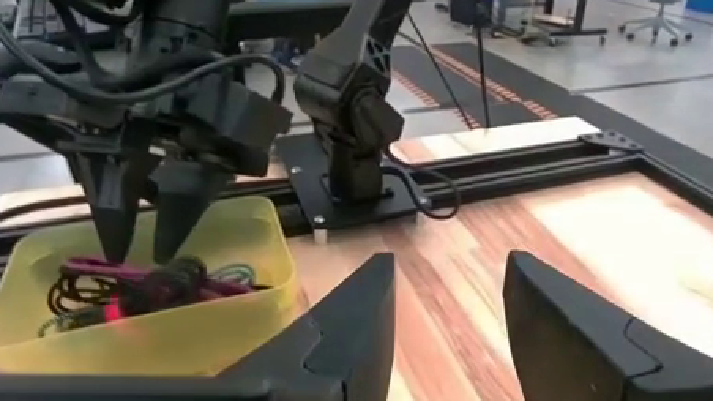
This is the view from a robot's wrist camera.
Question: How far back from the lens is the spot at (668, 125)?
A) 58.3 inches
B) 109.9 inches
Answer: B)

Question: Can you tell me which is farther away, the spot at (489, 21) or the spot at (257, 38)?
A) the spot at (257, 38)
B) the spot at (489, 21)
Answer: B)

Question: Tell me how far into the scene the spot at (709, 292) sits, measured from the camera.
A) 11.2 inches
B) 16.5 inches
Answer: B)

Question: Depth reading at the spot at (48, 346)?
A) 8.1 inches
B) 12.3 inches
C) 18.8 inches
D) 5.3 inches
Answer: B)

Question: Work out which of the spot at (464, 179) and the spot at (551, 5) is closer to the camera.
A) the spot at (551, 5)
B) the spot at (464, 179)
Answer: B)

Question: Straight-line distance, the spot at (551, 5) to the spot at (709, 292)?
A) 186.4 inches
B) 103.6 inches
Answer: A)

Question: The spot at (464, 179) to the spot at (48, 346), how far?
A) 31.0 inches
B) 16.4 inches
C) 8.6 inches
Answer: B)

